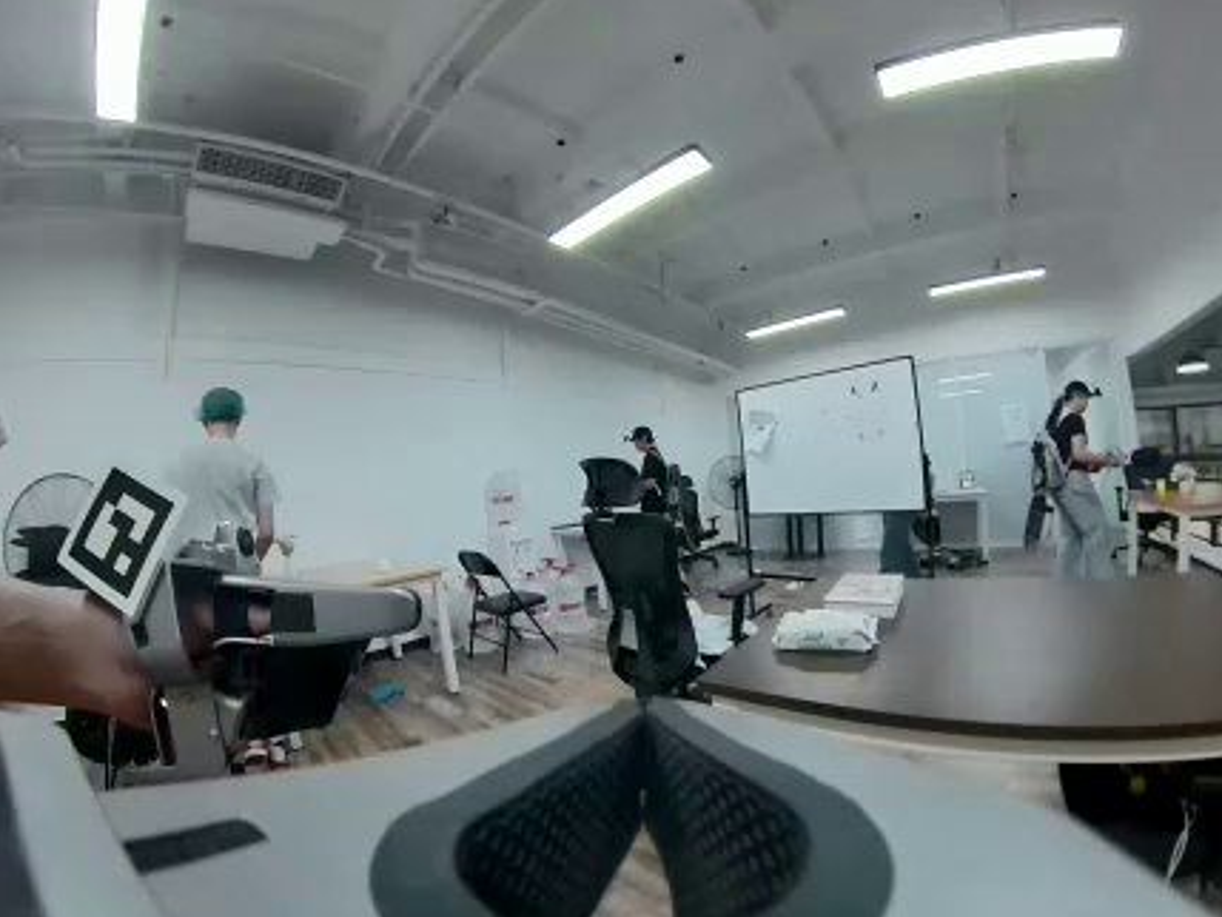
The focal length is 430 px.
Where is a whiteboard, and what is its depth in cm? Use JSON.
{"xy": [827, 442], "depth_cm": 258.5}
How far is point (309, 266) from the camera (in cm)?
243.4
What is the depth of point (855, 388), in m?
2.423
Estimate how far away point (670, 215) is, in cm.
386.1
